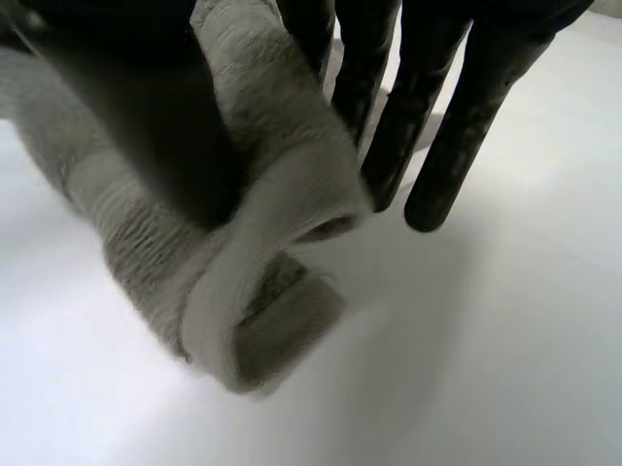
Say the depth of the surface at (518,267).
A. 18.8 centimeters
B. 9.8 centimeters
A.
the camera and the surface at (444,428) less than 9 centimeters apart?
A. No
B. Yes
A.
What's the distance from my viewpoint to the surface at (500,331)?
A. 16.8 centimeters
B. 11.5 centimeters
A.
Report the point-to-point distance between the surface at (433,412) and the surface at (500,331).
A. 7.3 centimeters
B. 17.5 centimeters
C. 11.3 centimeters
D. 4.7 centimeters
D.
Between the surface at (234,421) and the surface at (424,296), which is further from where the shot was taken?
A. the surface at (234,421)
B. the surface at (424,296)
B.
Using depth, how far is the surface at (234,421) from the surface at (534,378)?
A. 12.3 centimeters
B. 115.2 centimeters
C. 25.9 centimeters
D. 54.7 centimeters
A.
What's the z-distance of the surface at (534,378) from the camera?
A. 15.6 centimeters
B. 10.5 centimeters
A.
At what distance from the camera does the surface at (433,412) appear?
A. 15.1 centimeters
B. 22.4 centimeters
A.
